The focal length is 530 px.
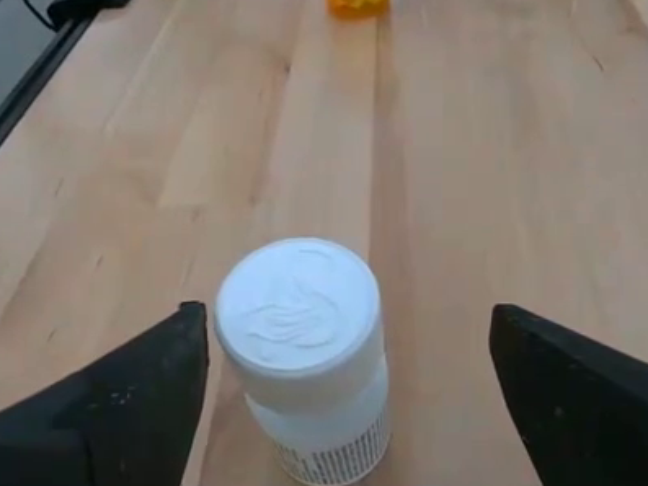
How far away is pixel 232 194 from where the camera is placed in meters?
0.23

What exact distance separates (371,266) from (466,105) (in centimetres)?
10.4

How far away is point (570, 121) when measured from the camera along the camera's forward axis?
0.23 meters

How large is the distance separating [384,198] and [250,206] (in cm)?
5.5

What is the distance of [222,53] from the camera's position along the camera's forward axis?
1.005 ft

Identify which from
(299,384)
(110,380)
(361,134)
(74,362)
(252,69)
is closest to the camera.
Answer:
(110,380)

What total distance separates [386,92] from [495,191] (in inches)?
3.29

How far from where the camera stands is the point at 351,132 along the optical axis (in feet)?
0.80

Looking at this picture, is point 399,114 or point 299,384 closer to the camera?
point 299,384

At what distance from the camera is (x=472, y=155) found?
224mm

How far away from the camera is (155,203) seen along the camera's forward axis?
0.23 meters

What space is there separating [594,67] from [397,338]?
17.7 cm

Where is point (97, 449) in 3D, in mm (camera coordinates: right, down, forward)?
(-26, 24, 60)

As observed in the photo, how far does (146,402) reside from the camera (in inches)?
2.88

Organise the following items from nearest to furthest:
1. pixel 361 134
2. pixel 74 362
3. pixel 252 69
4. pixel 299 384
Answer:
pixel 299 384
pixel 74 362
pixel 361 134
pixel 252 69

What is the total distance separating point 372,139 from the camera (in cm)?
23.9

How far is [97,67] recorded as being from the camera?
0.31m

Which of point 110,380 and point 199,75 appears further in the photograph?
point 199,75

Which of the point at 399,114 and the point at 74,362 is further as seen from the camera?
the point at 399,114

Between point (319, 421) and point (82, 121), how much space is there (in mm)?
233

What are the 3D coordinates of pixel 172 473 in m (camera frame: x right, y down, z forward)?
(-0.024, 0.037, 0.085)

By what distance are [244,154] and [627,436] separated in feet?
0.66

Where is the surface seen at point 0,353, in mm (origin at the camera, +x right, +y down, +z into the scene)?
(-116, 40, 186)
